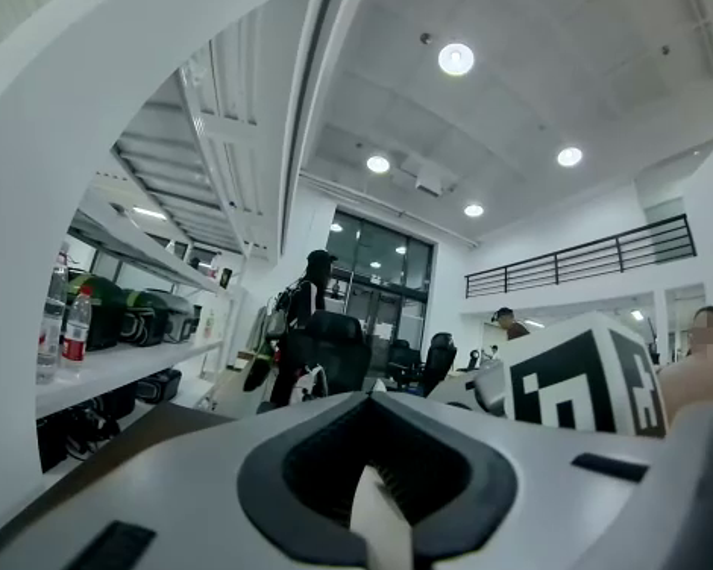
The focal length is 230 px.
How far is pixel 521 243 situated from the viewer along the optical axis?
18.053ft

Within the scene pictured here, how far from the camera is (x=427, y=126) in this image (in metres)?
4.480

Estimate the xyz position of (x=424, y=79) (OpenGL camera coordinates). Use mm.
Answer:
(1290, 4046, -3460)

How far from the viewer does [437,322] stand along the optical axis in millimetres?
6433

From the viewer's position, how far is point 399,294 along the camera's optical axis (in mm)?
6623

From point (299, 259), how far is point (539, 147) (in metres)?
6.352

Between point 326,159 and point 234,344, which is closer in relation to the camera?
point 234,344

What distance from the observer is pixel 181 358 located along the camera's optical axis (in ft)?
3.340

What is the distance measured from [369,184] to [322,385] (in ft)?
20.664

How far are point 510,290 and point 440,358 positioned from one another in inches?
183.46

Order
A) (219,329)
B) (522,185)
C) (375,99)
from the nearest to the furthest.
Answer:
(219,329), (375,99), (522,185)

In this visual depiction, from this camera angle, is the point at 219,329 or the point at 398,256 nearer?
the point at 219,329

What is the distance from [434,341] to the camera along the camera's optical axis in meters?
2.191

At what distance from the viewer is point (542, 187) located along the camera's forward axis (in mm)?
4775

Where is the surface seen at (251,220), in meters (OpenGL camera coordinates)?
(-1.829, 1.111, -3.706)

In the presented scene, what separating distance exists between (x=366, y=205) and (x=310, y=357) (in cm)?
583.1

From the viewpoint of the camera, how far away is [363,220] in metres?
6.682
